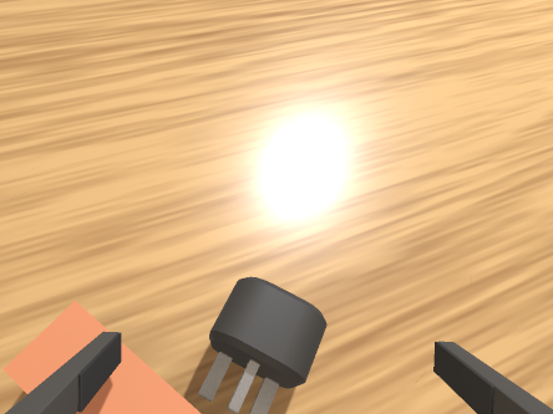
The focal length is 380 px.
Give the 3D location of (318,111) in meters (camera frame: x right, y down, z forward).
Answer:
(0.027, -0.064, 0.255)

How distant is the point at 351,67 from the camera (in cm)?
28.3

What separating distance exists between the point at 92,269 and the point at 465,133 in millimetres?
250

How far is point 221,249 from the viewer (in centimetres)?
19.3

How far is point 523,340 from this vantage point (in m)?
0.201

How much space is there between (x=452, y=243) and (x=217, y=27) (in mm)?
218

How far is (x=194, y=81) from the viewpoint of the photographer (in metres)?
0.249

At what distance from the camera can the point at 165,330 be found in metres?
0.169

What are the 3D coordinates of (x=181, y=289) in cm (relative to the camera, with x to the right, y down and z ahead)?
(-4.7, 4.0, 17.9)

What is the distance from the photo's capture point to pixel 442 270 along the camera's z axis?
212 mm

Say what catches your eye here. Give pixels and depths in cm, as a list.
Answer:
- plug (263,341): 13.7 cm

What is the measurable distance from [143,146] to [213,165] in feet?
0.140

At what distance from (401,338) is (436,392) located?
2.7cm

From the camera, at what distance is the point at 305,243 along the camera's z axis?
0.205 m

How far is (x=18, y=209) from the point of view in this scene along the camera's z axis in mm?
183
